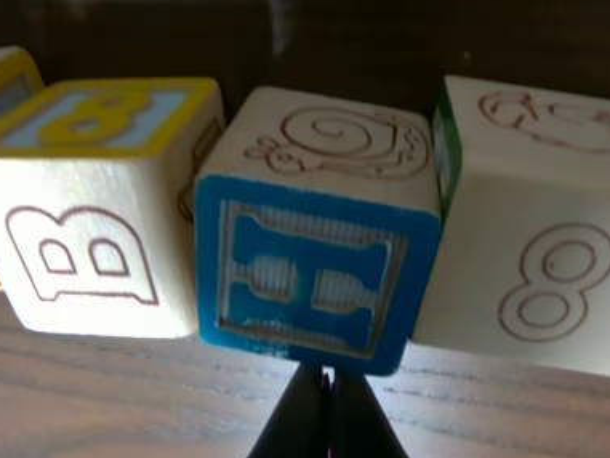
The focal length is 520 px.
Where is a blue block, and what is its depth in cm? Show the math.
Position in the image: (314, 260)
Endpoints: (197, 255), (422, 298)
Size in pixels = √((422 − 197)² + (298 − 255)²) = 229 px
True size ≈ 2.9 cm
Distance from the camera = focal length × true size ÷ size in pixels = 520 × 2.9 ÷ 229 = 6.6 cm
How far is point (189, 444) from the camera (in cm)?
14.4
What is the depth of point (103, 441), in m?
0.149
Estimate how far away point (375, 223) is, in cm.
6.0
